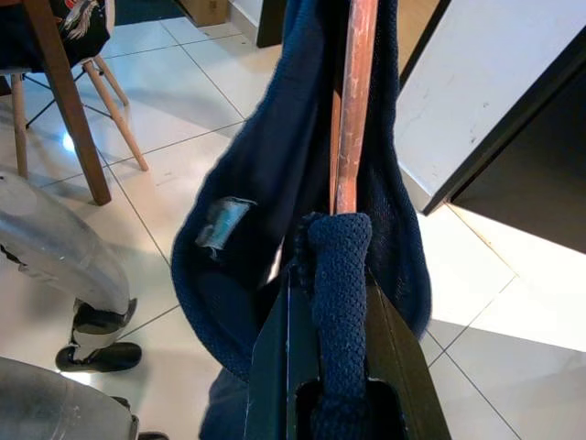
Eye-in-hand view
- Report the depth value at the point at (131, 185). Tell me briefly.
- 115.6 centimeters or so.
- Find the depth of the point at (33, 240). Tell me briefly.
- About 47.4 centimeters.
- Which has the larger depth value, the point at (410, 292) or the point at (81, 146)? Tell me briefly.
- It's the point at (81, 146).
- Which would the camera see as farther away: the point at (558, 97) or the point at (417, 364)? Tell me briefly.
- The point at (558, 97) sits farther back.
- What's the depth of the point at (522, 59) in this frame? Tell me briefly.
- About 91.2 centimeters from the camera.
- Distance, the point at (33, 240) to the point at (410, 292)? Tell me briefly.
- approx 51.9 centimeters
